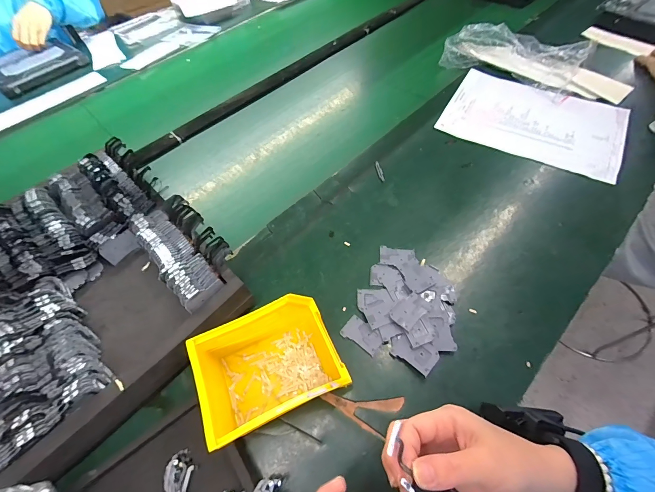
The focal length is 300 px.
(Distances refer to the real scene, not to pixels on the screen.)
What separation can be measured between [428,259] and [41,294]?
19.57 inches

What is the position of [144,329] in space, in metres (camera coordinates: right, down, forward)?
(-0.224, 0.102, 0.371)

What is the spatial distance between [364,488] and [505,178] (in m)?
0.453

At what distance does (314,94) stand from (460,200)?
0.387 m

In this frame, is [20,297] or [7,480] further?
[20,297]

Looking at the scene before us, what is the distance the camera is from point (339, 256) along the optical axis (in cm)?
43.3

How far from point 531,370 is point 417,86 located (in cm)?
54.6

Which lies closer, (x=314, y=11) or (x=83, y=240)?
(x=83, y=240)

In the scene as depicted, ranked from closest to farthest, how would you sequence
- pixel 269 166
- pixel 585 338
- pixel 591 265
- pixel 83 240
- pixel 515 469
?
pixel 515 469
pixel 591 265
pixel 83 240
pixel 269 166
pixel 585 338

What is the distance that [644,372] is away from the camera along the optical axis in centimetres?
75.1

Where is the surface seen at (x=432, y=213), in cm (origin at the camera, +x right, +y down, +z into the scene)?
(16.1, -5.0, 46.4)

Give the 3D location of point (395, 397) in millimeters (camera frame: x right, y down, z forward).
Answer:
(75, 169, 338)

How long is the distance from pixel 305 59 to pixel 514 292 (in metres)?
0.667

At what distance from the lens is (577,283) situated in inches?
14.53

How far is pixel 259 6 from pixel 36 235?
83.8cm

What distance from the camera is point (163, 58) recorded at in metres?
0.769

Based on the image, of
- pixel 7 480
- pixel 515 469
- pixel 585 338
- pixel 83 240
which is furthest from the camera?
pixel 585 338

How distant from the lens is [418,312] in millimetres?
374

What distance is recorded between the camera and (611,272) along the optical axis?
61.2 cm

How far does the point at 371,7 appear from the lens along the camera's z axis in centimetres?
86.6

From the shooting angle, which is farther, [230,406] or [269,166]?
[269,166]

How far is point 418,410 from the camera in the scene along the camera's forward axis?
0.331 m

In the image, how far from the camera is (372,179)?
0.500 metres
